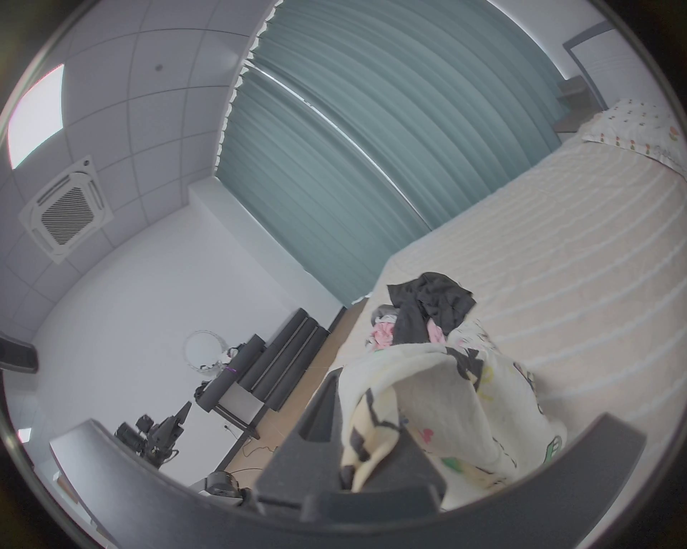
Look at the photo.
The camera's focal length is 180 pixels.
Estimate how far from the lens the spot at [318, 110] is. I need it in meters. 1.24 meters.
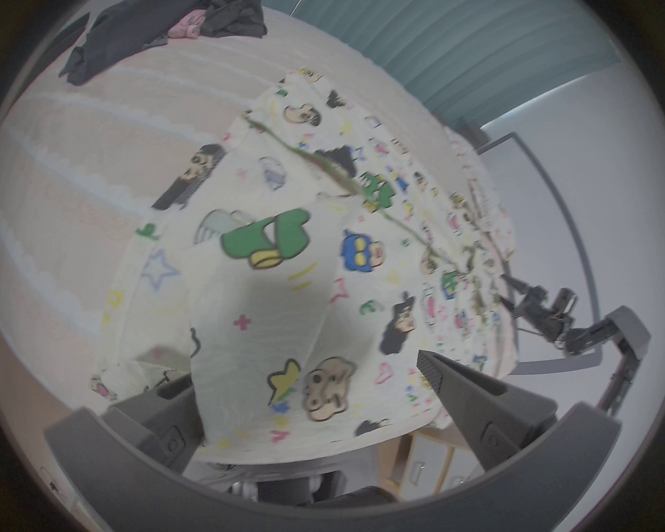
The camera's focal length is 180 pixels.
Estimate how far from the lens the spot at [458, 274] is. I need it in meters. 0.27 meters.
